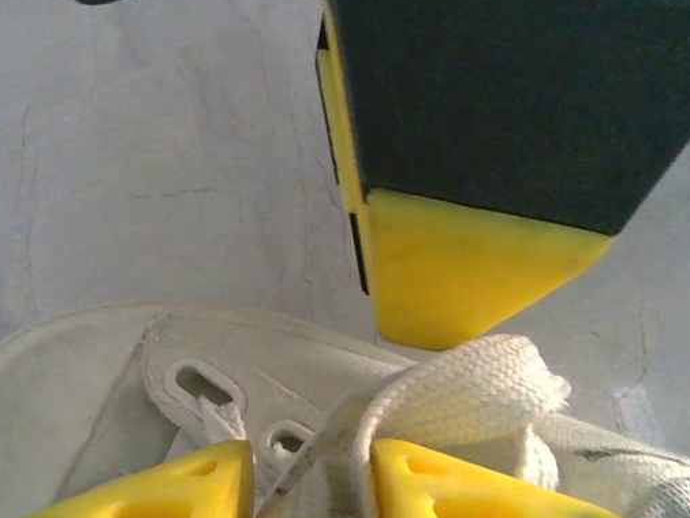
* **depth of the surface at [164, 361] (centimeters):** 14
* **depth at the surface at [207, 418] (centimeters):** 13
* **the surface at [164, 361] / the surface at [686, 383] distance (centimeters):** 17
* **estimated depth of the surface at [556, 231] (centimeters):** 7
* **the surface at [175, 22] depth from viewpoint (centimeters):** 28
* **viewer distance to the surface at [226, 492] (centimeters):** 7
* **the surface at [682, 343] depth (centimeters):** 19
